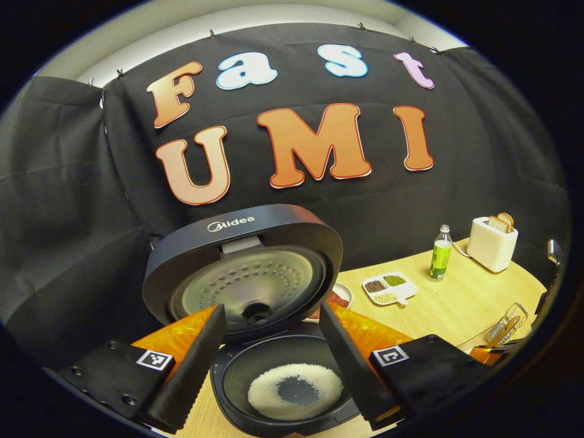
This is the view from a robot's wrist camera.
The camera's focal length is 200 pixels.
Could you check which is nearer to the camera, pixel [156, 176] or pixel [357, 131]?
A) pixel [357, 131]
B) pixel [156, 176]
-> A) pixel [357, 131]
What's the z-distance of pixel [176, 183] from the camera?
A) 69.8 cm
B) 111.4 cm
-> A) 69.8 cm
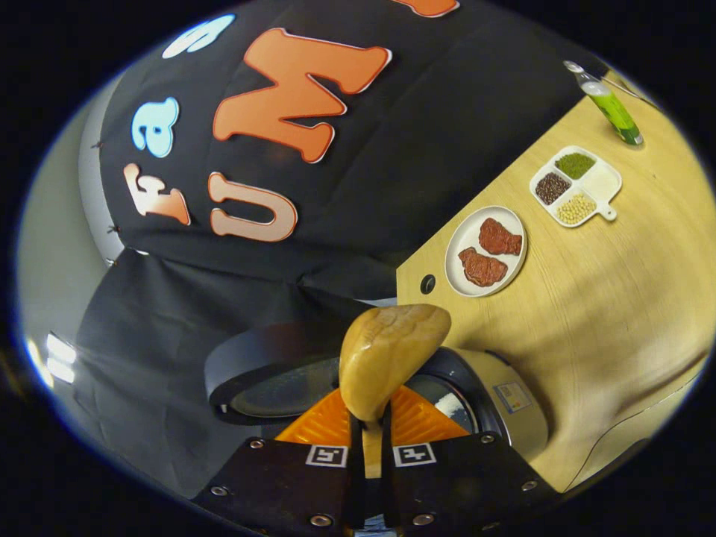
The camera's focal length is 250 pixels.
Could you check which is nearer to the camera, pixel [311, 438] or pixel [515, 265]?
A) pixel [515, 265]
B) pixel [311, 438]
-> B) pixel [311, 438]
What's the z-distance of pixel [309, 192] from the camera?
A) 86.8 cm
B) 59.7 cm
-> B) 59.7 cm
